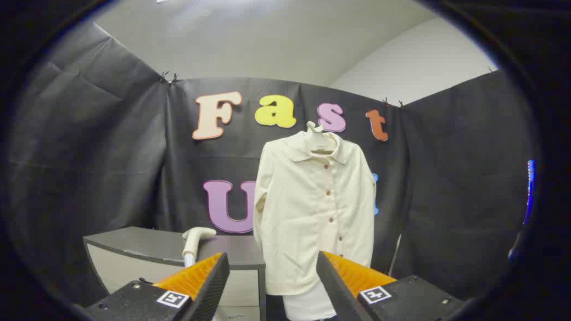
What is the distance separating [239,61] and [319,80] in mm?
1134

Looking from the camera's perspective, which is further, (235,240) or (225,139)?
(225,139)

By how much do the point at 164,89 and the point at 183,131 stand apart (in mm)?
376

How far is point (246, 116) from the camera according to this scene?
924 mm

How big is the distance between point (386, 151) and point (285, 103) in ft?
2.44

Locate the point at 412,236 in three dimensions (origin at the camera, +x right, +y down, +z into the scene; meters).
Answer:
(0.861, 0.543, 0.873)

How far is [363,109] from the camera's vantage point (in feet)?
3.75

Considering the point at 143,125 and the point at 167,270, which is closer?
the point at 167,270

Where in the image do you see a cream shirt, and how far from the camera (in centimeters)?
(314, 211), 53.1 centimeters

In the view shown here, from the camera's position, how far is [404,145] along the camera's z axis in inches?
43.90

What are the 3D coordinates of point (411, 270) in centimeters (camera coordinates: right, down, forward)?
(87.8, 79.6, 75.1)

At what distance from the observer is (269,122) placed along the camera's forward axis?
37.06 inches

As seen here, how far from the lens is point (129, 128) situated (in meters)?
0.57

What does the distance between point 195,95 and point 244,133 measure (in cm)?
41.8

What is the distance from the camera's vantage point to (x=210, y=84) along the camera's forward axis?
36.80 inches

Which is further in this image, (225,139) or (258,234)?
(225,139)

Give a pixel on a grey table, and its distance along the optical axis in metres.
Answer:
[139, 243], 0.320 metres

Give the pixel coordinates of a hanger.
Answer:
(315, 134)

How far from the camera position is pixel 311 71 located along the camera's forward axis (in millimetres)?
2102

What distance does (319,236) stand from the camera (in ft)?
1.64
